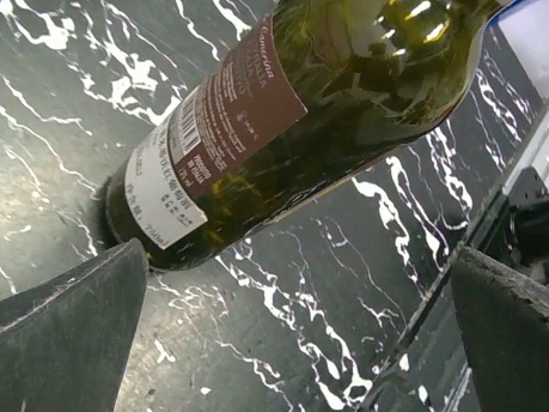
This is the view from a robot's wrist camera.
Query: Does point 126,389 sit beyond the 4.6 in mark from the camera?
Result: yes
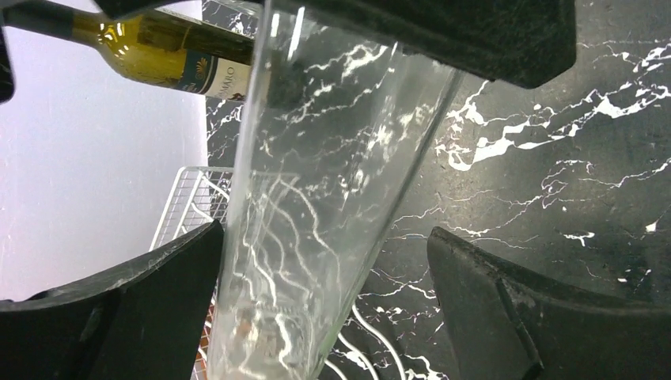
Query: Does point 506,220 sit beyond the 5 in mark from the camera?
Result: yes
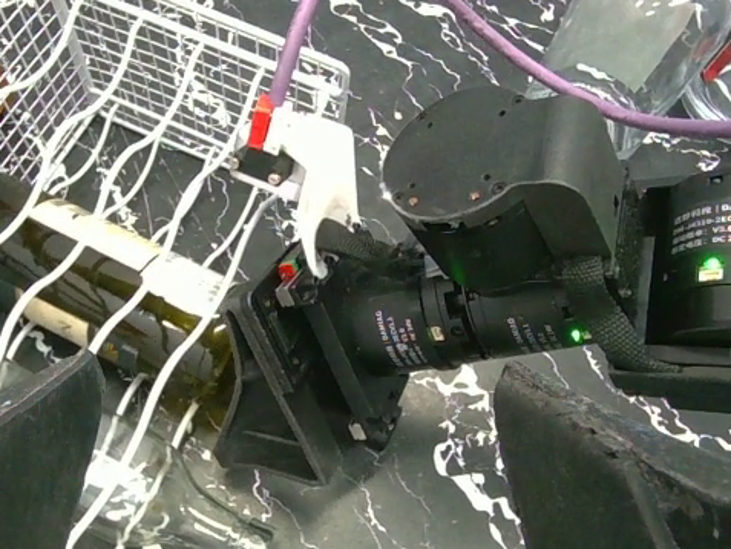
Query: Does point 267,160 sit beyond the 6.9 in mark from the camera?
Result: yes
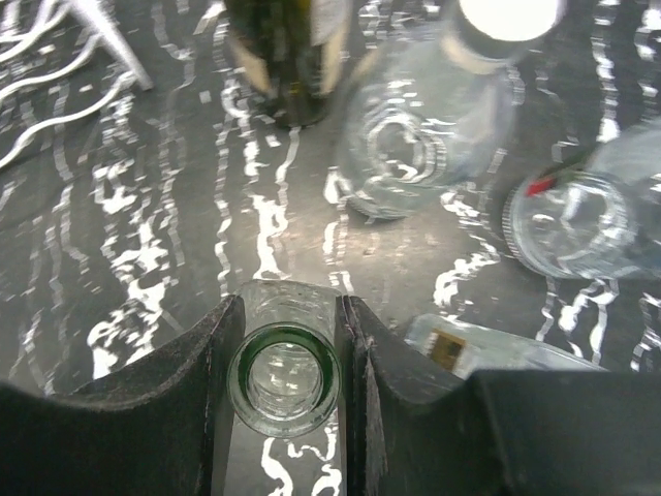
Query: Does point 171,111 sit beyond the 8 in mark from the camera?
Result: yes
